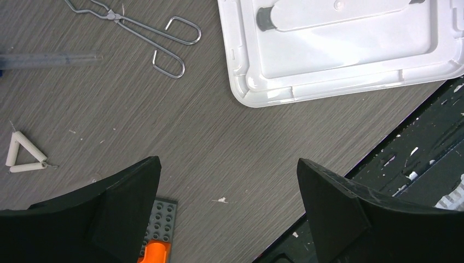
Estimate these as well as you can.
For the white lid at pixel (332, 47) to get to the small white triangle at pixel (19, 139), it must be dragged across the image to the left.
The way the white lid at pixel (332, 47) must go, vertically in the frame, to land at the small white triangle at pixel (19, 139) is down.
